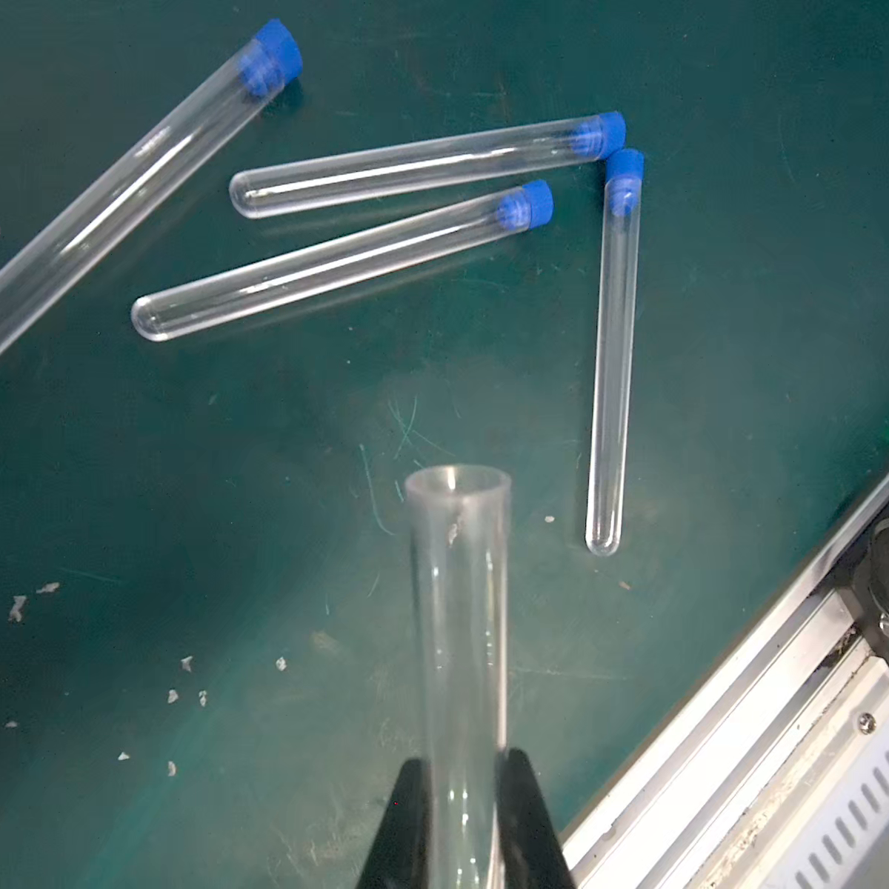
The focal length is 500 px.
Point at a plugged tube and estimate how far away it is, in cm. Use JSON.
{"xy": [284, 279], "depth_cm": 18.0}
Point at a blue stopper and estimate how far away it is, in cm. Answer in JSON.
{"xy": [599, 134], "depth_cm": 21.0}
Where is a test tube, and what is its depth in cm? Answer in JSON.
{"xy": [244, 84], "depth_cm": 17.7}
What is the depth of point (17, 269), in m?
0.159
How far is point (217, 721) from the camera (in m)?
0.175
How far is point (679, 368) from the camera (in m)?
0.226
